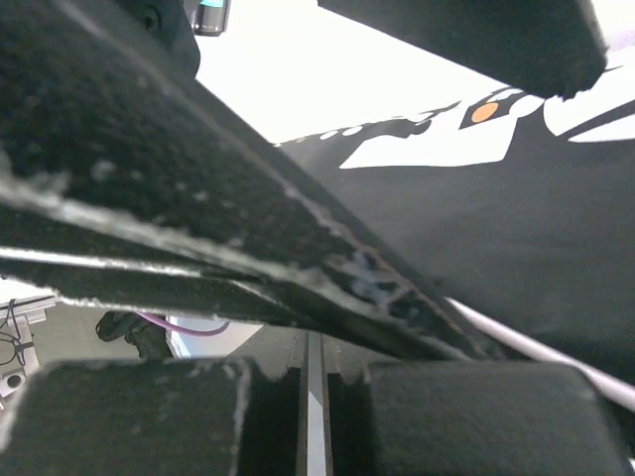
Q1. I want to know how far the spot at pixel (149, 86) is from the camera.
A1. About 4cm.

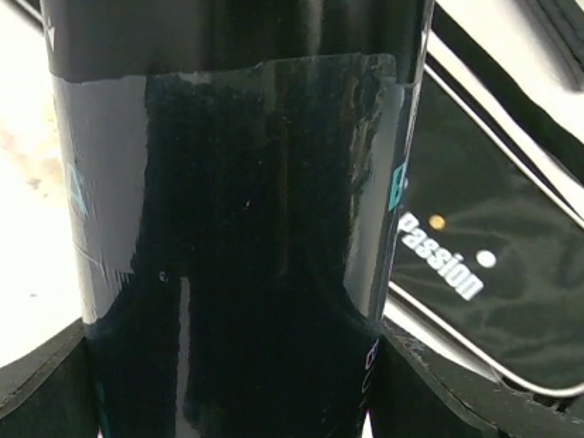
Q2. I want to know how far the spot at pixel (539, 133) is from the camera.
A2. About 42cm.

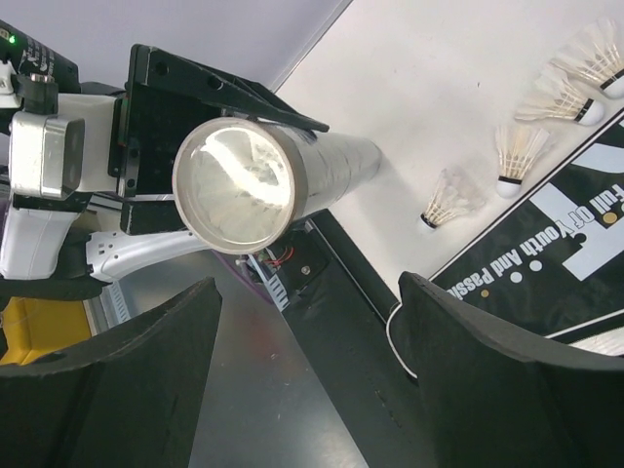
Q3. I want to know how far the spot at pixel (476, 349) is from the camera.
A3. About 8cm.

